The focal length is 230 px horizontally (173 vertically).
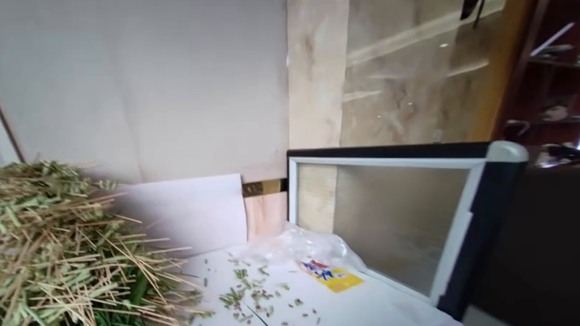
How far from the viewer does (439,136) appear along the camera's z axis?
1442mm

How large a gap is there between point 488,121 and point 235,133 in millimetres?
1420

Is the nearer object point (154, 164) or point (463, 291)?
point (463, 291)

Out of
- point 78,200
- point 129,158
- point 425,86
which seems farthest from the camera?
point 425,86

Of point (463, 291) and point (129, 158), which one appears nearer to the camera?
point (463, 291)

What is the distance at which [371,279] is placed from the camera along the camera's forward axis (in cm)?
61.1

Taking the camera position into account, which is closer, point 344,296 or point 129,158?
point 344,296

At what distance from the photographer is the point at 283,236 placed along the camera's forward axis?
0.720 meters

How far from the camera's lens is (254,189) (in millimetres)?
847

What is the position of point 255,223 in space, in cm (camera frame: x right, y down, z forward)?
(-12.6, 30.8, 86.1)

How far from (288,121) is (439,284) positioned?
2.399 feet

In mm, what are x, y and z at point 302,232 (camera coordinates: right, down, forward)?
(44, 294, 734)

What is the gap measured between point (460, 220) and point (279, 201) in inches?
21.16

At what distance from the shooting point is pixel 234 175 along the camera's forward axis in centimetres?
78.0

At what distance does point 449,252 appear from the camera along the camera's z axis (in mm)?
514

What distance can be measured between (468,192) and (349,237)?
473 millimetres

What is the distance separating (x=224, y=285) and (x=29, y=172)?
0.578 m

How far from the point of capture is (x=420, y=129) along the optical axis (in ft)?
3.214

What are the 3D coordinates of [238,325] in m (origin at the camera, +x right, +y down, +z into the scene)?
(-0.095, 0.447, 0.392)

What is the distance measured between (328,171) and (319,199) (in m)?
0.136

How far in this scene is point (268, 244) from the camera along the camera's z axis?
0.809 meters

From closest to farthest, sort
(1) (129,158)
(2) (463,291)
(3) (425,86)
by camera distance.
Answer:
(2) (463,291)
(1) (129,158)
(3) (425,86)

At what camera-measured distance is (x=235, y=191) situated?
778 millimetres
